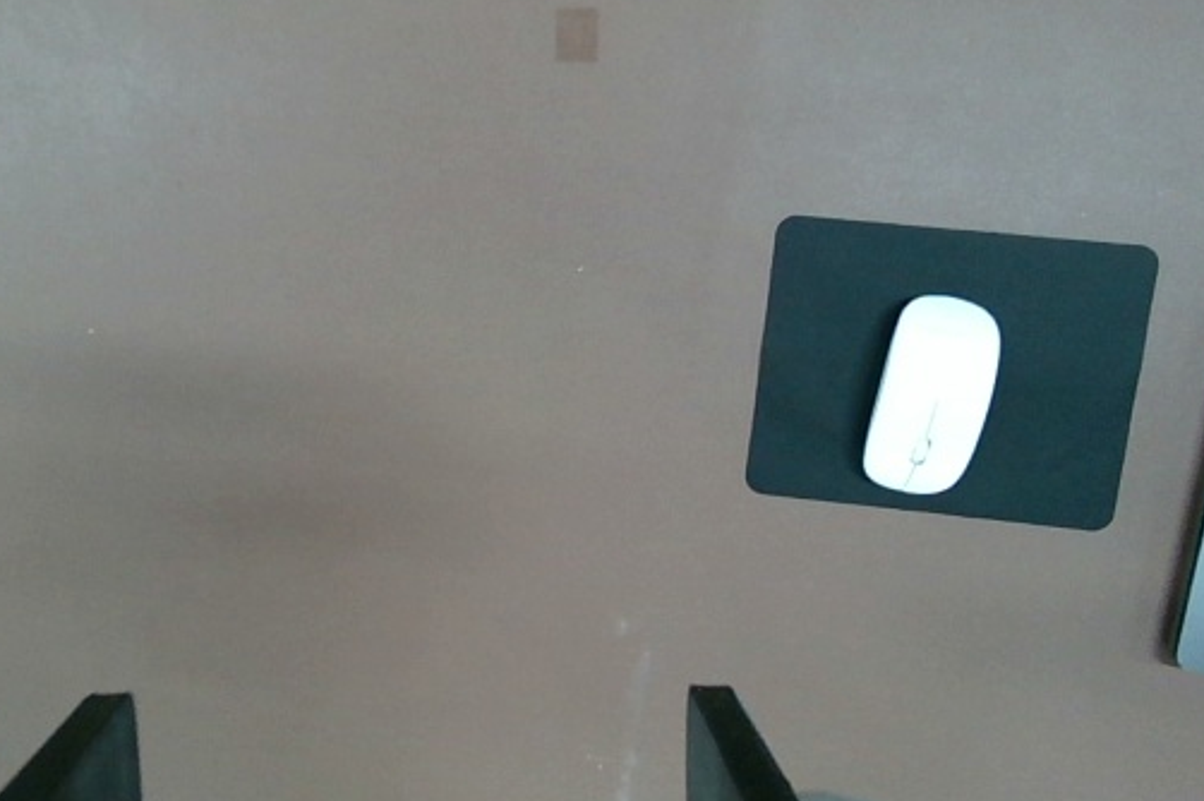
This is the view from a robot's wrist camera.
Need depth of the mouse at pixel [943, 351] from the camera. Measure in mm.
508
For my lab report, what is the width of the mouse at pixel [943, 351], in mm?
60
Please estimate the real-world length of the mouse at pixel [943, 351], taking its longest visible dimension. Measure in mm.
110
